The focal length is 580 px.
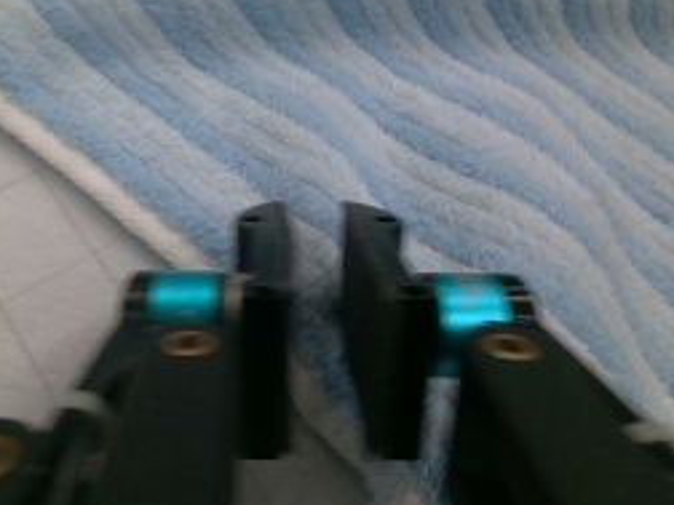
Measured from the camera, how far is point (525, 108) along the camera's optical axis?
0.513ft

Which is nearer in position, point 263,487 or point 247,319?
point 247,319

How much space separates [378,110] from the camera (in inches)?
5.51

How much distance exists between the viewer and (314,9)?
0.487 feet

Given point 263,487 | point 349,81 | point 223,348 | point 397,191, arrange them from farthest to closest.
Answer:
point 349,81
point 397,191
point 263,487
point 223,348

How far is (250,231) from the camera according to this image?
0.091m

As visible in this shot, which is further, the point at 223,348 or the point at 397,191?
the point at 397,191

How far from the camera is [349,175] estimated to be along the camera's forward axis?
0.118 m

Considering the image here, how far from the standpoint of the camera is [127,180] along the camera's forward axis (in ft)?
0.339

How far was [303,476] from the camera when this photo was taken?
9.9 centimetres

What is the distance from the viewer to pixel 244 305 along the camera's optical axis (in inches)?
3.05

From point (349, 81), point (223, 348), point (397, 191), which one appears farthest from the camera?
point (349, 81)

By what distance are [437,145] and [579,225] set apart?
0.034 m

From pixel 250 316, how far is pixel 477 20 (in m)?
0.129

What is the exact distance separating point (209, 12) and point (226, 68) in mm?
14

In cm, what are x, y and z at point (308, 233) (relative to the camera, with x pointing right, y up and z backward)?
(-0.5, 0.3, -10.5)

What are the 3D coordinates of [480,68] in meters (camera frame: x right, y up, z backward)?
(0.039, 0.051, -0.165)

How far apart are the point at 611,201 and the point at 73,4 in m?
0.129

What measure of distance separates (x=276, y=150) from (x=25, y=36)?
58 mm

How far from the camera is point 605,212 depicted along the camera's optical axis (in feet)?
0.452

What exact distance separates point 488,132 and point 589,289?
0.046 meters

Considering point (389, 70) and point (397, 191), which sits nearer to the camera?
point (397, 191)

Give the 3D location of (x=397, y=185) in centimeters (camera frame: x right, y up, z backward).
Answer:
(1.2, 1.4, -12.3)
